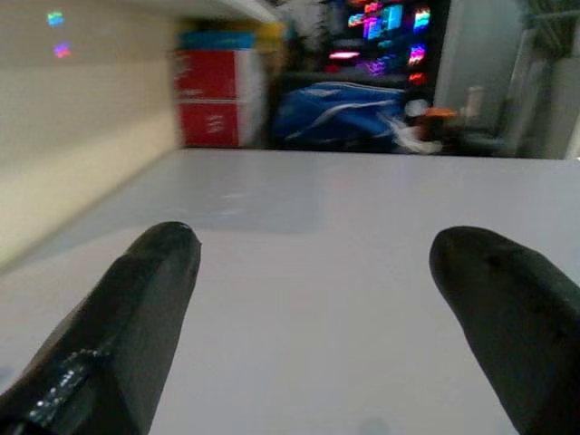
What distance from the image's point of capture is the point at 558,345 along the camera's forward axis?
61 mm

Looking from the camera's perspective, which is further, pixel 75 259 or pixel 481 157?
pixel 481 157

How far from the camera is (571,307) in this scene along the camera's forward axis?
2.41 inches

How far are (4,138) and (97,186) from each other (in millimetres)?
166

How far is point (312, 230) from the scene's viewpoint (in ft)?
1.450

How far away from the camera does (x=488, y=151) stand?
815mm

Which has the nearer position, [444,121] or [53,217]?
[53,217]

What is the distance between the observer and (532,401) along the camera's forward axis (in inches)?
2.67

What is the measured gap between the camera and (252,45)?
0.869 m

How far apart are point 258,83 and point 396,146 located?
1.299 feet

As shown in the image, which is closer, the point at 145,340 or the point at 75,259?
the point at 145,340

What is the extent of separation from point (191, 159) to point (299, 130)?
0.263 metres

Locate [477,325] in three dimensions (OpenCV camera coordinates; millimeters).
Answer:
(43, 26, 84)

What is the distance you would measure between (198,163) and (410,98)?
2.152 ft

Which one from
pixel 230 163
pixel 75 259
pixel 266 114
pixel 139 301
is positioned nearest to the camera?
pixel 139 301

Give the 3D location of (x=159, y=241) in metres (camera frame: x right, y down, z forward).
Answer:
(-0.030, 0.006, 0.084)

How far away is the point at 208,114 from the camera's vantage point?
81.8 cm

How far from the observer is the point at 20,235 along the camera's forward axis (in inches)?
15.20

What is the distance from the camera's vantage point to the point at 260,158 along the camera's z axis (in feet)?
2.522

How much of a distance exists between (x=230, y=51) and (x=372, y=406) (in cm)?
75.0

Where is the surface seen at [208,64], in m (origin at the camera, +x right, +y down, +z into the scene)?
(-0.176, -0.322, 0.789)

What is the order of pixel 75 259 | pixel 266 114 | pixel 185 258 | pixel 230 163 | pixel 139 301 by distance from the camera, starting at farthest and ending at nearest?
pixel 266 114 > pixel 230 163 > pixel 75 259 > pixel 185 258 > pixel 139 301
